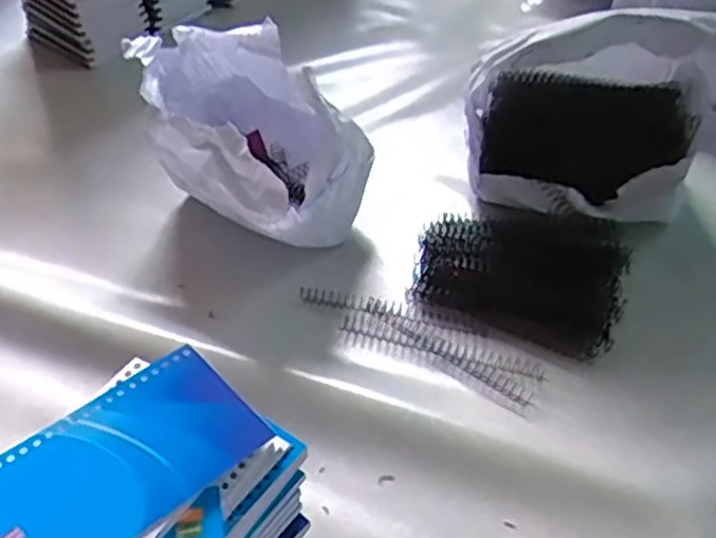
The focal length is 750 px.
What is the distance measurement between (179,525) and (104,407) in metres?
0.08

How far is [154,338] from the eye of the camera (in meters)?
0.57

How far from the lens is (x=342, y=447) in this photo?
51.1cm

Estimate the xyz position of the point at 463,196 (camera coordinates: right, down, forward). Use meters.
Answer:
(0.100, -0.069, 0.709)

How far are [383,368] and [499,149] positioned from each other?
0.24 m

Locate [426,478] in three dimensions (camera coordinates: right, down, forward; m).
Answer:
(0.045, 0.137, 0.492)

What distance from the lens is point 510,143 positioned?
65.0 cm

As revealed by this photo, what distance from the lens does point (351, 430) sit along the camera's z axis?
52.0 centimetres

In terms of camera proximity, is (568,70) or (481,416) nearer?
(481,416)

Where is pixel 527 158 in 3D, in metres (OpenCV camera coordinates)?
(0.149, -0.098, 0.662)

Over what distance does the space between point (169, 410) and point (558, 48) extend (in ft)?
1.35

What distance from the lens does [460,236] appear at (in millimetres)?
626

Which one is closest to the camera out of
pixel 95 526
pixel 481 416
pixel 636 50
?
pixel 95 526

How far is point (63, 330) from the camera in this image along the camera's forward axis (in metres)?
0.59

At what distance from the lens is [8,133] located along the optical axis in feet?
2.60

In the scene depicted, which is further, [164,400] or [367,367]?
[367,367]

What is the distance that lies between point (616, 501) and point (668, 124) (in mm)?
351

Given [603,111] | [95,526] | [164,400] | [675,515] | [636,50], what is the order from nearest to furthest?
[95,526], [164,400], [675,515], [636,50], [603,111]

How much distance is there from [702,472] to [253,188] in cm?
36.8

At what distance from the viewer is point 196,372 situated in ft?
1.26

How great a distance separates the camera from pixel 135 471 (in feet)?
1.13

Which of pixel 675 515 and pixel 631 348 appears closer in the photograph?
pixel 675 515

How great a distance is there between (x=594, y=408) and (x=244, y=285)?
0.933 feet
